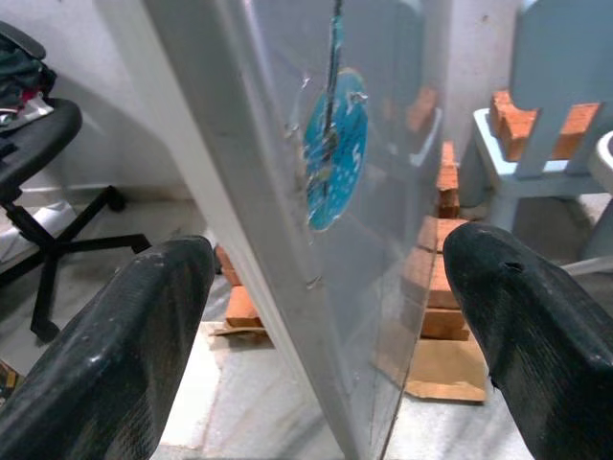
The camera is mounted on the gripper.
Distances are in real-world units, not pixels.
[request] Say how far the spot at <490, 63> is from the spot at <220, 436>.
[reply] Roughly 105.5 cm
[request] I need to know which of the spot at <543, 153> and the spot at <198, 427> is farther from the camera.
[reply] The spot at <198, 427>
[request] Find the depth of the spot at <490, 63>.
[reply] Roughly 92.9 cm
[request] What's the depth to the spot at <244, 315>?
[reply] Roughly 93.8 cm
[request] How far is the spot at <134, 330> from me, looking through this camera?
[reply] Roughly 6.1 cm
